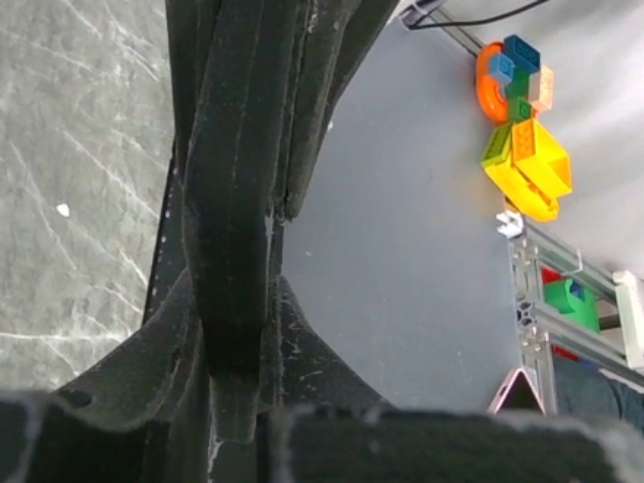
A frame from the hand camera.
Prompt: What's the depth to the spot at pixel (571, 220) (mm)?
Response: About 1732 millimeters.

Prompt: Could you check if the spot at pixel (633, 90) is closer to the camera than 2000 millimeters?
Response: Yep.

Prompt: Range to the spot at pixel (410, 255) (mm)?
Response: About 682 millimeters.

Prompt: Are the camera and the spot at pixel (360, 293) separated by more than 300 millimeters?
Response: Yep.

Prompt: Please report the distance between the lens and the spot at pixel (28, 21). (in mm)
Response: About 428 millimeters.

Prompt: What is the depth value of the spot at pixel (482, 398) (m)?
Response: About 0.703 meters.

